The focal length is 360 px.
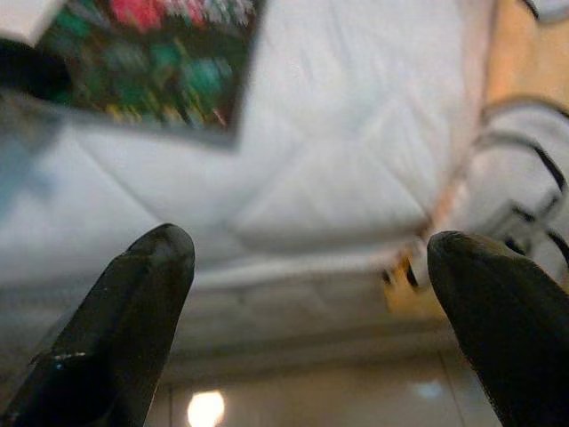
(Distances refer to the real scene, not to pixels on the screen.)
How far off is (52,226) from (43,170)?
0.120 feet

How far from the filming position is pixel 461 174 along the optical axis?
0.255m

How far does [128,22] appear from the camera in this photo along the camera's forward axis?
0.261 meters

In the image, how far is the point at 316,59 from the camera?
0.871 ft

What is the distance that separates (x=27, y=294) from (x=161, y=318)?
0.280 meters

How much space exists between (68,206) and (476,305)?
0.786ft

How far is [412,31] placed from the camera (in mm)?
283

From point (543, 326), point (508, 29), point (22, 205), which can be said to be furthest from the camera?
point (508, 29)

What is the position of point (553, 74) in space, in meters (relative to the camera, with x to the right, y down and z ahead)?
(0.193, -0.098, 0.257)

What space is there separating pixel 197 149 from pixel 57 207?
0.098 metres

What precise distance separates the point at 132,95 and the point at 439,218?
23.2 centimetres

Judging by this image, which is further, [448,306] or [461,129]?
[461,129]

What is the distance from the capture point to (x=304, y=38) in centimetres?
27.2

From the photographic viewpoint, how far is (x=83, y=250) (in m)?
0.246

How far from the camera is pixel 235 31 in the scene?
0.877ft

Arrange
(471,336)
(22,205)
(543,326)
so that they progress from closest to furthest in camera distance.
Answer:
(543,326) < (471,336) < (22,205)

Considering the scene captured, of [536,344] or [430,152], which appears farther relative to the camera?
[430,152]

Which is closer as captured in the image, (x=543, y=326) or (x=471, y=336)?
(x=543, y=326)

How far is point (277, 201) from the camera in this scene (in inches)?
9.97

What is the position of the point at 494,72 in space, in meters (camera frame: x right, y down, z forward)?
(0.153, -0.100, 0.258)

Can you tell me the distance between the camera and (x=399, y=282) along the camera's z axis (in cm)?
29.6

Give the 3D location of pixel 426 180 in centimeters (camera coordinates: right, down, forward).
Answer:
(10.5, -2.3, 26.4)

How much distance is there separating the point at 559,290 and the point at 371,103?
0.215 metres
